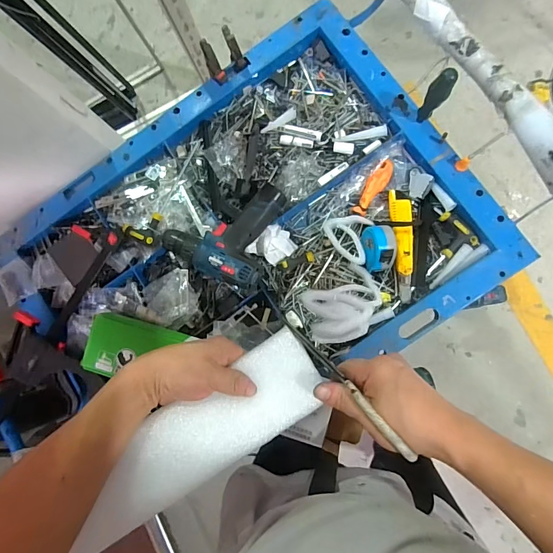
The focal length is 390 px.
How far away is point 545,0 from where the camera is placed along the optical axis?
1448 mm

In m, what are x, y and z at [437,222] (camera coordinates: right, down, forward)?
(0.274, -0.092, 0.655)

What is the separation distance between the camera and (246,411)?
1.362 ft

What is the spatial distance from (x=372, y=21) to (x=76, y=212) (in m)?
1.346

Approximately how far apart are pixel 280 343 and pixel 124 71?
1729 mm

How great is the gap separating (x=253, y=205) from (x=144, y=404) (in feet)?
1.162

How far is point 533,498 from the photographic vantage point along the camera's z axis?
30.3cm

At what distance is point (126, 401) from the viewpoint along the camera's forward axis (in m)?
0.386

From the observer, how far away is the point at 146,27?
1.731 meters

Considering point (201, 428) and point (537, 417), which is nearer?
point (201, 428)

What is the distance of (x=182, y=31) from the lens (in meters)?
1.033

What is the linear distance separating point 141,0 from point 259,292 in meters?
1.720

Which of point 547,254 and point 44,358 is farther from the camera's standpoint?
point 547,254

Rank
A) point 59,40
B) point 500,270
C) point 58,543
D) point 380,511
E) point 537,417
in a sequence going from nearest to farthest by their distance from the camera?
point 58,543 → point 380,511 → point 500,270 → point 59,40 → point 537,417

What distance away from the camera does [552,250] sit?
132.8 centimetres

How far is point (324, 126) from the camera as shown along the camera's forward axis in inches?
27.32

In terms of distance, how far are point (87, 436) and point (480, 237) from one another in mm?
615

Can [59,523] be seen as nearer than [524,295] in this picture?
Yes

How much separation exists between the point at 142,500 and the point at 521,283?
1.350 metres

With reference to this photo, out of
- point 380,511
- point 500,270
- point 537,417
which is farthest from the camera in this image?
point 537,417

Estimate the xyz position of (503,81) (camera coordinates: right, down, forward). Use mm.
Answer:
(346, -297, 588)

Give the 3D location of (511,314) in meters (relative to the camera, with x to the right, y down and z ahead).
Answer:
(0.801, 0.128, 1.314)

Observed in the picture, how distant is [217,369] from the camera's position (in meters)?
0.410
